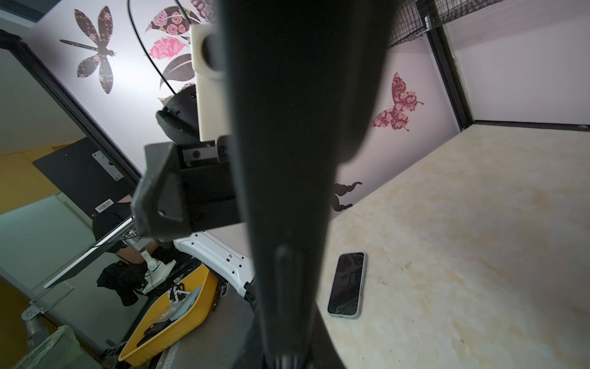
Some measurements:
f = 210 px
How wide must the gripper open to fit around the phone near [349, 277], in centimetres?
7.0 cm
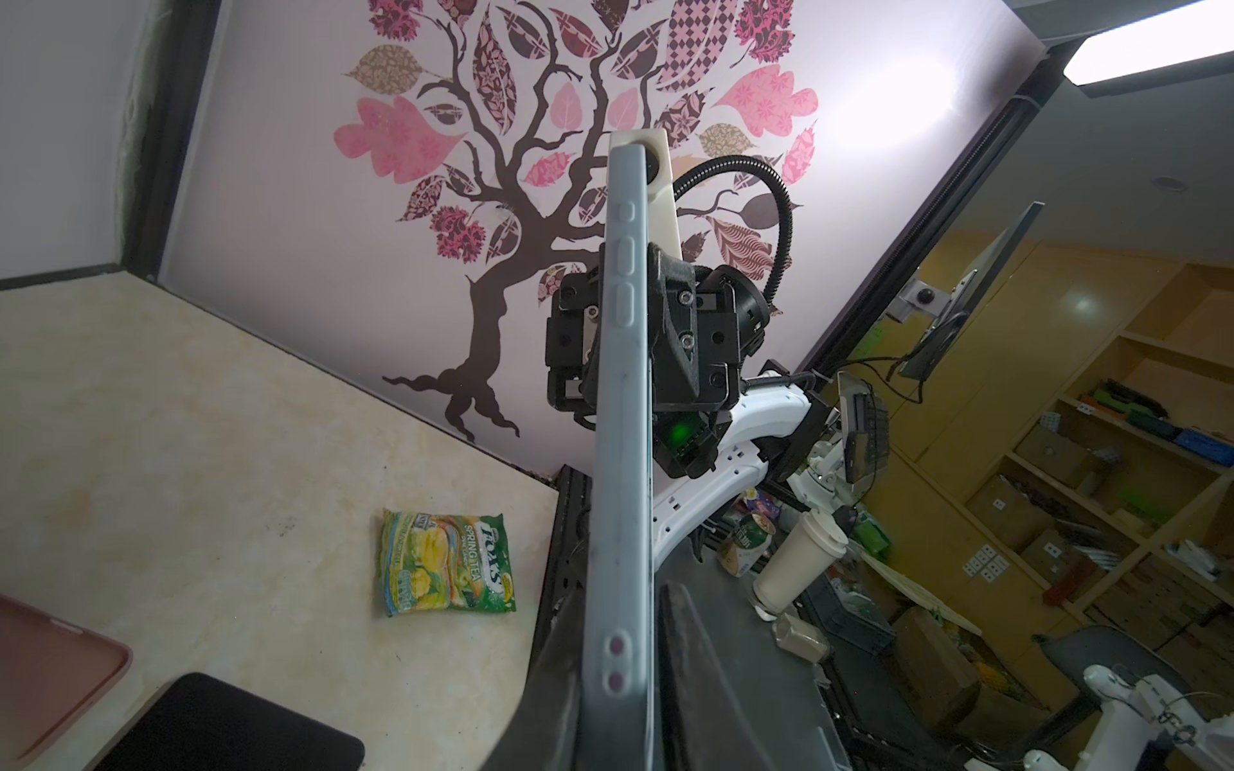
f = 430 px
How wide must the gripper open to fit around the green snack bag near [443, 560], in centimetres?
9.9 cm
